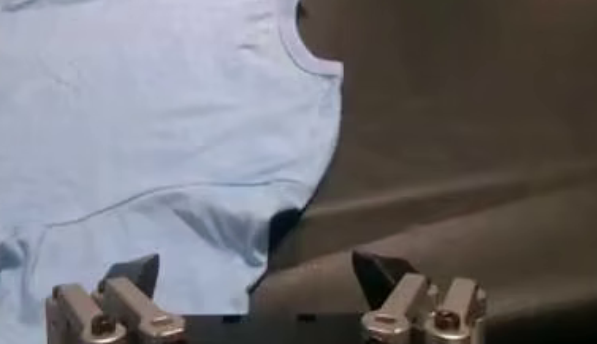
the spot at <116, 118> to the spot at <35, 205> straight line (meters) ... 0.10
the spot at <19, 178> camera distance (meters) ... 0.35
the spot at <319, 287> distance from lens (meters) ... 0.29
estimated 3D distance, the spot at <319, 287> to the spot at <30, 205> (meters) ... 0.20
